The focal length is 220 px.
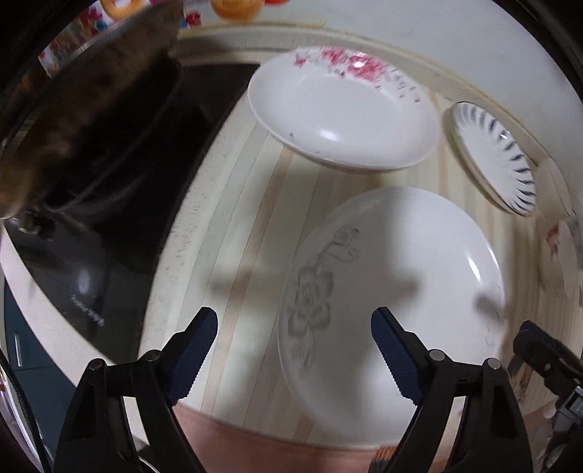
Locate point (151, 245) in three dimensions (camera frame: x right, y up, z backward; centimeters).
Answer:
(-12.9, 0.1, -17.5)

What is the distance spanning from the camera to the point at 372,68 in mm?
208

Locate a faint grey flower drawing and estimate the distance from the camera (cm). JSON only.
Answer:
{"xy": [313, 298], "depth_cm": 16.2}

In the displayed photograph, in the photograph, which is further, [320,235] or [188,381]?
[320,235]

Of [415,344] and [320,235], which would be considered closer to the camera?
[415,344]

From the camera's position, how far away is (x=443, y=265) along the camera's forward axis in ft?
0.57

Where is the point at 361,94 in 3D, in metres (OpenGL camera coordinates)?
(0.083, 0.181, -0.211)

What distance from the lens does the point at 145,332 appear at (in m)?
0.16

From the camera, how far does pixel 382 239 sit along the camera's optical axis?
0.18 m

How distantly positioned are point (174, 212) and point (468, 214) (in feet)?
0.98

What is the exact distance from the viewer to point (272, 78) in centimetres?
20.8

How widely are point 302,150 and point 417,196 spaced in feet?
0.37

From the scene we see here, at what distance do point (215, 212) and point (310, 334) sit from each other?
0.416 feet

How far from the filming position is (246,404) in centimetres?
15.1

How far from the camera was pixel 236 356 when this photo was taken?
0.16 m

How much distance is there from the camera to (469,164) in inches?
7.24

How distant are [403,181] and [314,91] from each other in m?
0.14

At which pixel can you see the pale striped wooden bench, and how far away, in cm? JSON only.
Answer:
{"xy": [251, 233], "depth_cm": 17.9}

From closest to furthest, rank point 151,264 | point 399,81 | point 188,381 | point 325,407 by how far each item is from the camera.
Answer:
point 188,381
point 325,407
point 151,264
point 399,81
